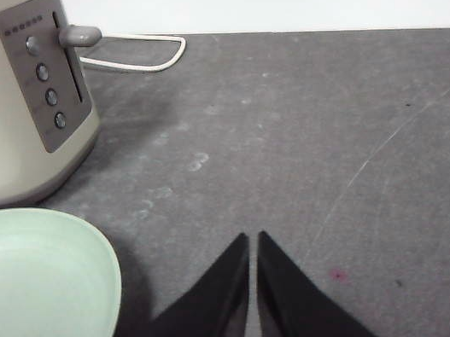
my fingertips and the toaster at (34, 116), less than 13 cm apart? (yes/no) no
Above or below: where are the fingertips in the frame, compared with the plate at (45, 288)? above
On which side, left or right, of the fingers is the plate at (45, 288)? left
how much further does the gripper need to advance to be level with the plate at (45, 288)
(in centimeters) 10.2
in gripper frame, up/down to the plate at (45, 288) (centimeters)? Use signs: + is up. -10.6
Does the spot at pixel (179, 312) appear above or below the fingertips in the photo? below
